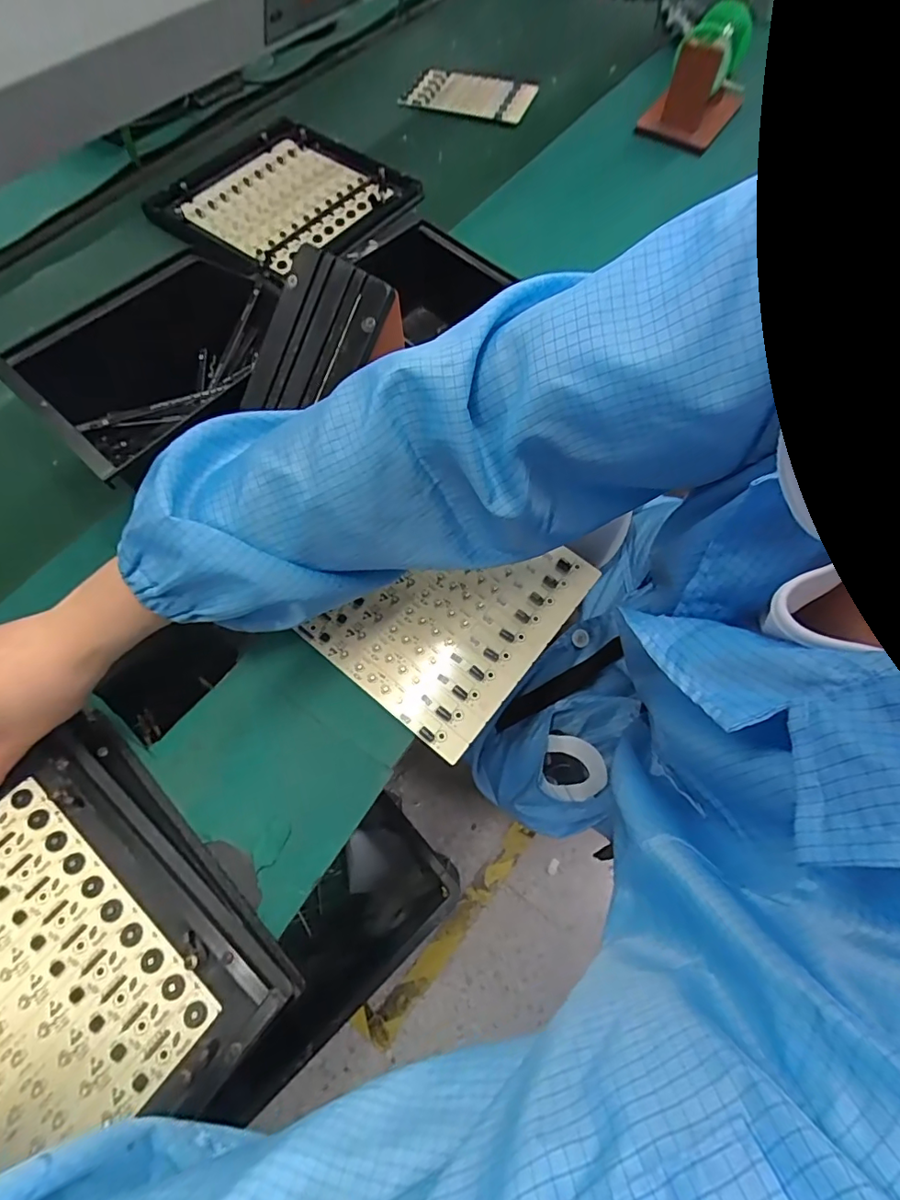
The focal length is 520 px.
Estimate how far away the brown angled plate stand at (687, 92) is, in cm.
66.7
